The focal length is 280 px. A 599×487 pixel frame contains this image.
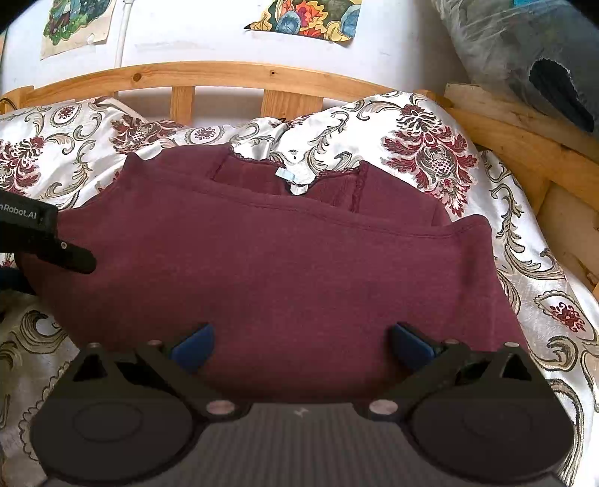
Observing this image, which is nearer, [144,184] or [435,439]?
[435,439]

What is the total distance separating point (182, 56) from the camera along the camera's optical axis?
1.484ft

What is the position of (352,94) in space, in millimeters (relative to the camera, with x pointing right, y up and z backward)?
(101, 335, -489)

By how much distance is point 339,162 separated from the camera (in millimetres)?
342

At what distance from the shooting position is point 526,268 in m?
0.228

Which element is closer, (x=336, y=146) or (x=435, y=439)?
(x=435, y=439)

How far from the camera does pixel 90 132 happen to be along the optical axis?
0.378m

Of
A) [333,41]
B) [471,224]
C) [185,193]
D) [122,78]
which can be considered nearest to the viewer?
[471,224]

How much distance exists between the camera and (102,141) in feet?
1.278

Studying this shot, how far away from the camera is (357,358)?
0.456 ft

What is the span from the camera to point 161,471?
34 millimetres

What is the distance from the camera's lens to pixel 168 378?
0.067m

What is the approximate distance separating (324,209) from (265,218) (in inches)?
1.79

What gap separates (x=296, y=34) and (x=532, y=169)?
532 mm

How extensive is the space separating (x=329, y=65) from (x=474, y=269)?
1.863 feet

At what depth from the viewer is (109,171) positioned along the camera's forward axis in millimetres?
299

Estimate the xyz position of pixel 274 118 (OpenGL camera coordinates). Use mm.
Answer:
(-56, 274, -489)

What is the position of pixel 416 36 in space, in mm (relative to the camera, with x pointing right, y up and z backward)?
(272, 536, -466)

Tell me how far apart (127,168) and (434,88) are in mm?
681

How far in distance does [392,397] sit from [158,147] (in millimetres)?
459

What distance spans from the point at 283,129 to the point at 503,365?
17.39 inches

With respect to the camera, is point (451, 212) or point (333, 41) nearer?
point (451, 212)

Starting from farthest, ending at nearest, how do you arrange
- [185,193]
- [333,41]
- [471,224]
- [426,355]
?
[333,41], [185,193], [471,224], [426,355]
